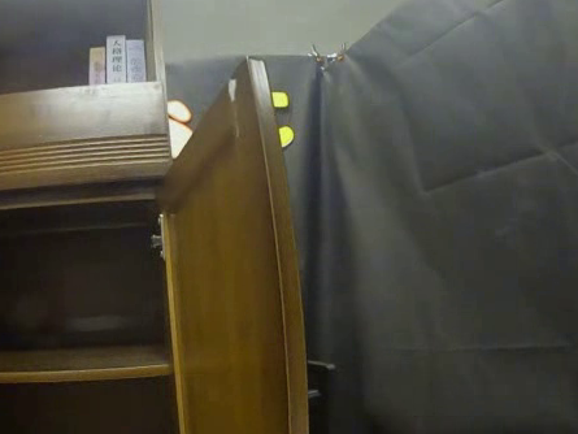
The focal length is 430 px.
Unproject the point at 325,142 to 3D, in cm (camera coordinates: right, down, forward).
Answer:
(12.0, -26.4, 128.9)

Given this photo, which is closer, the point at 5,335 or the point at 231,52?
the point at 5,335

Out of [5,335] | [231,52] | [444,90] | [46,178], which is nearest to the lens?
[46,178]

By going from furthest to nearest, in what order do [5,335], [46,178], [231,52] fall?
[231,52] > [5,335] > [46,178]

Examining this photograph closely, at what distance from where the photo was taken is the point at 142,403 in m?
0.717

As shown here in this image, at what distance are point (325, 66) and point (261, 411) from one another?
137.6 centimetres

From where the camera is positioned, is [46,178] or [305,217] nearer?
[46,178]

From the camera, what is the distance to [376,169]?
110.9 centimetres

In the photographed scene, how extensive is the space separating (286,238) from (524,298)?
2.303 feet

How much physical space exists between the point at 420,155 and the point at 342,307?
0.500m

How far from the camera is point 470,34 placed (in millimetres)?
845

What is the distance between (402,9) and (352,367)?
1.128 m

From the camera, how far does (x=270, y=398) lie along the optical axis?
0.659ft

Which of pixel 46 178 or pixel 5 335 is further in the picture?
pixel 5 335

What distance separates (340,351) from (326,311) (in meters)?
0.137

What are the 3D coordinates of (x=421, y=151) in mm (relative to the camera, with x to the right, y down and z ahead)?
(328, -185, 978)

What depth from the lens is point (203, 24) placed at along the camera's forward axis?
1.350m

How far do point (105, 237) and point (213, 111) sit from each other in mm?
586

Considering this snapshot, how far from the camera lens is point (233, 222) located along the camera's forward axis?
258 mm

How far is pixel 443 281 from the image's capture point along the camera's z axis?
0.873 meters

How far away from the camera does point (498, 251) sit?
0.773 meters

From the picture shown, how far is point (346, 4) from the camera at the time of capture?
1498 mm

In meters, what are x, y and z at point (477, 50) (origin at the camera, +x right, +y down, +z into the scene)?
(0.457, -0.441, 0.833)
